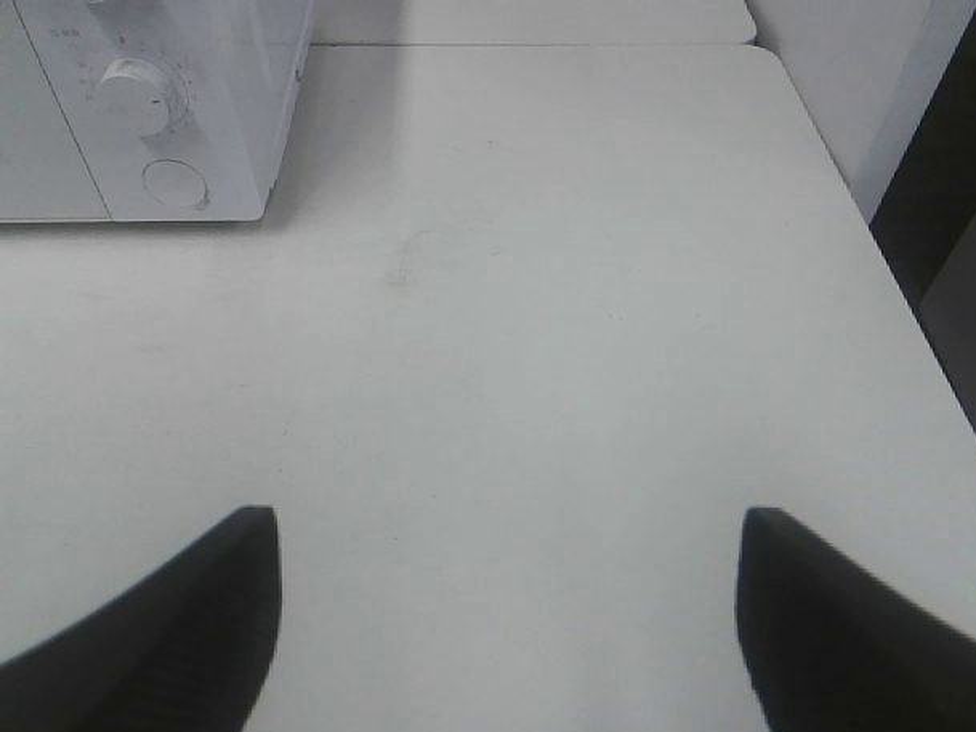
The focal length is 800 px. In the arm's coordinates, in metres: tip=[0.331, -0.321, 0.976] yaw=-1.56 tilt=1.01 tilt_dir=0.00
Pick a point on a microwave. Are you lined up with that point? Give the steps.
Microwave: at (162, 96)
Where the gripper would land if lowered vertically: below the image
Error right in the image ~ -0.174 m
Error up in the image ~ 0.316 m
Image right, in the arm's axes = (cos(yaw), sin(yaw)) = (cos(-1.56), sin(-1.56)) = (0.011, -1.000)
Image up, in the arm's axes = (-sin(yaw), cos(yaw)) = (1.000, 0.011)
Move = error right * image right + error up * image up = -0.174 * (0.011, -1.000) + 0.316 * (1.000, 0.011) = (0.314, 0.177) m
Goal = tip + move = (0.331, -0.321) + (0.314, 0.177) = (0.645, -0.144) m
Distance to move = sqrt(0.314**2 + 0.177**2) = 0.360 m
Lined up (within 0.02 m)? 0.360 >= 0.02, so no
